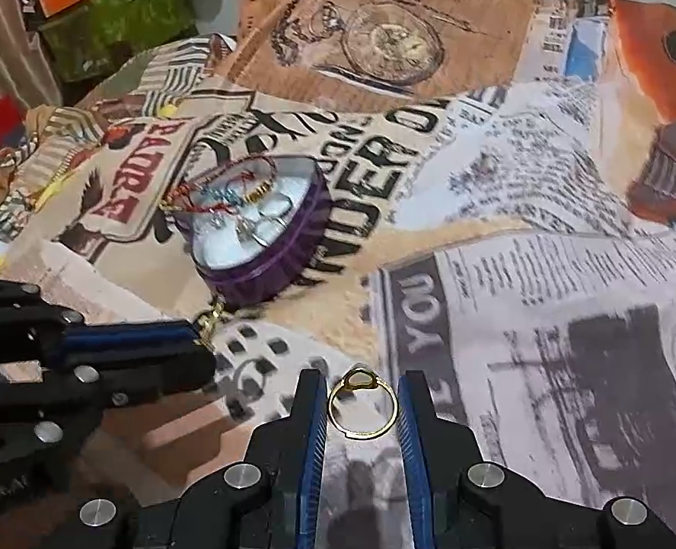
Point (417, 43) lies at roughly 21.2 inches from the camera.
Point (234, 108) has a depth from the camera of 20.7 inches.
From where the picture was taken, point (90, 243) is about 12.2 inches away.
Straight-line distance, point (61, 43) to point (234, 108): 54.5 inches.
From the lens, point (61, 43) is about 53.4 inches away.
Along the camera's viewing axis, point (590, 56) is 20.5 inches out.
